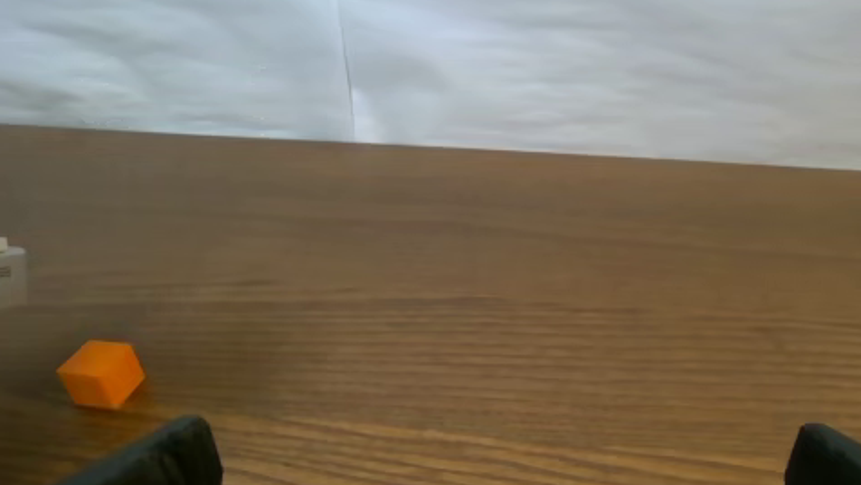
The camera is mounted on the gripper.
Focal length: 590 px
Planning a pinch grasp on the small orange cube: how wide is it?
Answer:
43 mm
